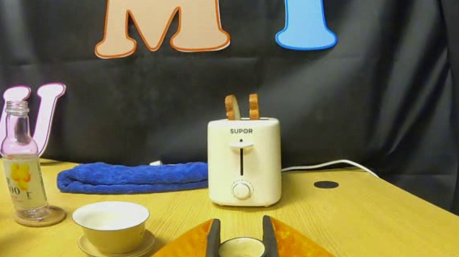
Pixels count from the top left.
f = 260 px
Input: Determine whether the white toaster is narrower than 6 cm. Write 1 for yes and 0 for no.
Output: 0
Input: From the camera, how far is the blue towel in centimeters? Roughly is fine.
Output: Roughly 48 cm from the viewpoint.
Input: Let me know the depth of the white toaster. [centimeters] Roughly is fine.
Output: That's 42 cm.
